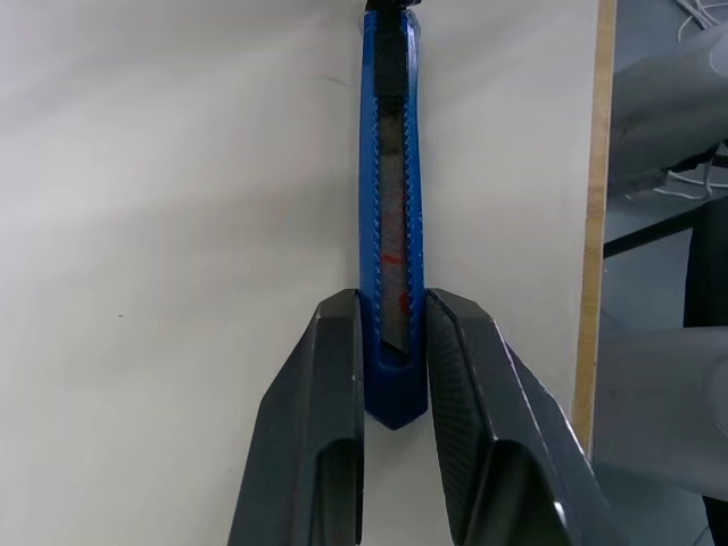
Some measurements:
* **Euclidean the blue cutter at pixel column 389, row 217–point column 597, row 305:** 54 mm
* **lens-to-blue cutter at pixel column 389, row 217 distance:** 98 mm
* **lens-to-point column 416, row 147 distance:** 104 mm
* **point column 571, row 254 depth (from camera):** 108 mm
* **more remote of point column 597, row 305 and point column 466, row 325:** point column 597, row 305
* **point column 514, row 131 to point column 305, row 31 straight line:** 61 mm
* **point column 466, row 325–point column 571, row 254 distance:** 49 mm
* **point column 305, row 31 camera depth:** 119 mm
